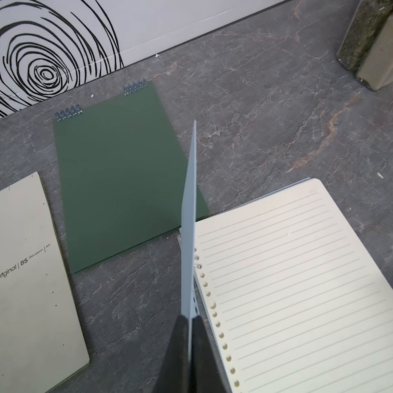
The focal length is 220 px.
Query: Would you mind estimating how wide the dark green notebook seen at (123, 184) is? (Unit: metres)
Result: 0.188 meters
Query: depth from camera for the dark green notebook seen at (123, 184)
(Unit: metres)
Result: 0.318 meters
